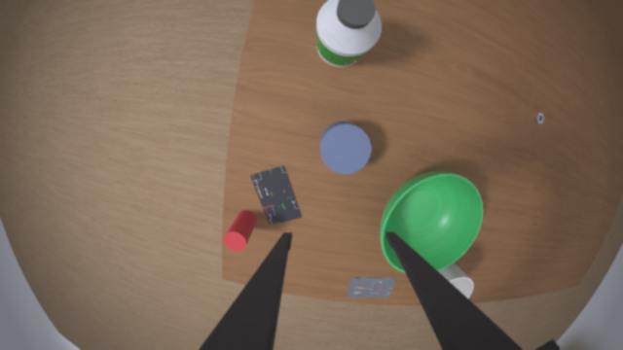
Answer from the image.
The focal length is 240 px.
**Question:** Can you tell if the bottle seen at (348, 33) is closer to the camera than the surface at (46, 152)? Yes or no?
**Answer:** yes

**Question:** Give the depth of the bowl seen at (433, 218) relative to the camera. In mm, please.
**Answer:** 360 millimeters

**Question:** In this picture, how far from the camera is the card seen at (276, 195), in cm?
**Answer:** 35.7 centimeters

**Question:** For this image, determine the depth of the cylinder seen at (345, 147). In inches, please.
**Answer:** 11.4 inches

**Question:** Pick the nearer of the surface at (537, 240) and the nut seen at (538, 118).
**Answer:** the nut seen at (538, 118)

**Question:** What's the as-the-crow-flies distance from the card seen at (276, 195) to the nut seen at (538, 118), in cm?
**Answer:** 48.4 centimeters

